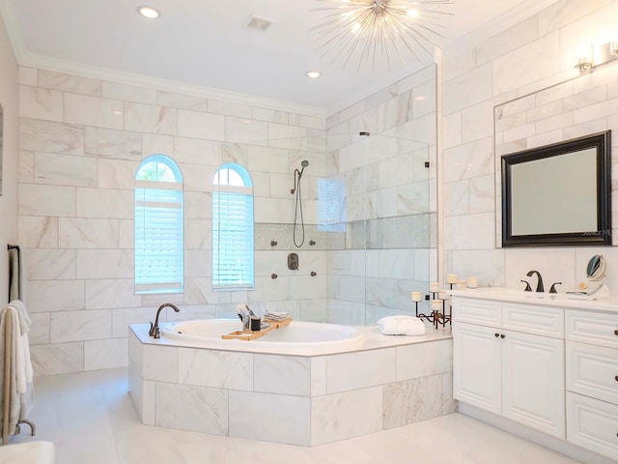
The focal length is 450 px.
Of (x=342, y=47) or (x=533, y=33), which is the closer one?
(x=533, y=33)

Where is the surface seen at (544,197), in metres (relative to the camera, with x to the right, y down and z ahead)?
(1.59, -0.23, 3.04)

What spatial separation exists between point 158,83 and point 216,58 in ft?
2.86

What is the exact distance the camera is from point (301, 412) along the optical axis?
2693 mm

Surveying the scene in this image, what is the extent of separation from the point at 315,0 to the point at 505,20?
1415 millimetres

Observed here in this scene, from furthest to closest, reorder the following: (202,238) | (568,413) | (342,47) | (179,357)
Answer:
1. (202,238)
2. (342,47)
3. (179,357)
4. (568,413)

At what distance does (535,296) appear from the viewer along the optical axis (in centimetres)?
276

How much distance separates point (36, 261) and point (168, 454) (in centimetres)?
249

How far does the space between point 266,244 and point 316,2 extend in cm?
196

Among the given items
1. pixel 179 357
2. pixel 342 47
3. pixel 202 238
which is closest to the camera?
pixel 179 357

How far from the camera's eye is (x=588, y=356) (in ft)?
7.77

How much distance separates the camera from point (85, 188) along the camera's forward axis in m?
4.31

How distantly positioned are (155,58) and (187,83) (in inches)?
24.4

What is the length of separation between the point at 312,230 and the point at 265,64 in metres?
1.65

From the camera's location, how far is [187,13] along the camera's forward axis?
11.0ft

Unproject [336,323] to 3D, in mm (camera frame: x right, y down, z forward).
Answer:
(235, 778, 3834)

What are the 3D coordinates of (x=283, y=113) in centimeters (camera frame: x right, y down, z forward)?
(-30, -140, 534)

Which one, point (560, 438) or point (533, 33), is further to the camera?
point (533, 33)

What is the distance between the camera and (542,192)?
3.05 meters

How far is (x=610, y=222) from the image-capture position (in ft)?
8.59

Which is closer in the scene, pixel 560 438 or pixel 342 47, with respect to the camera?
pixel 560 438

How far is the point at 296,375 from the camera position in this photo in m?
2.71

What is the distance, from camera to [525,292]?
2990 mm
